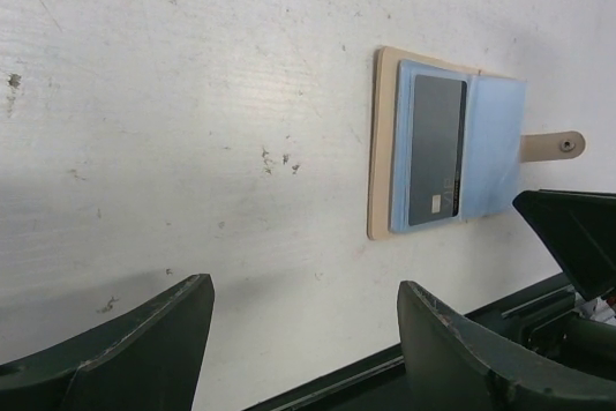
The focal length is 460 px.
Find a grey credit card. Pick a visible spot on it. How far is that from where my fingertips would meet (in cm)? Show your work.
Where the fingertips would meet: pixel (303, 288), depth ≈ 14.9 cm
Grey credit card: pixel (440, 98), depth ≈ 26.8 cm
Ahead = object depth - fingertip depth = 26.8 - 14.9 = 11.9 cm
Right of the fingertips ≈ 7.7 cm
Down from the fingertips ≈ -9.8 cm
Total distance = √(ahead² + right² + down²) = √(11.9² + 7.7² + (-9.8)²) = 17.2 cm
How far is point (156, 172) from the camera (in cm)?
17.0
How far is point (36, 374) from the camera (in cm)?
7.0
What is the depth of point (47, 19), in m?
0.139
